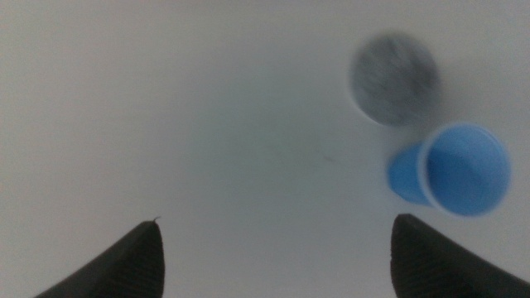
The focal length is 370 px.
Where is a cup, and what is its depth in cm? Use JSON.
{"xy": [454, 170], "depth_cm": 30.2}
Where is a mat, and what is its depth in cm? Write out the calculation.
Location: (394, 78)
Edge pixels: (369, 41), (418, 117)
Size in the image = √((418 − 369)² + (117 − 41)²) = 90 px
Actual size ≈ 8.2 cm
Distance = focal length × actual size ÷ size in the image = 370 × 8.2 ÷ 90 = 33.7 cm
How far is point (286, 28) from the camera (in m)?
0.336
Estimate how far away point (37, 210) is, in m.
0.293
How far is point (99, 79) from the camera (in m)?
0.311
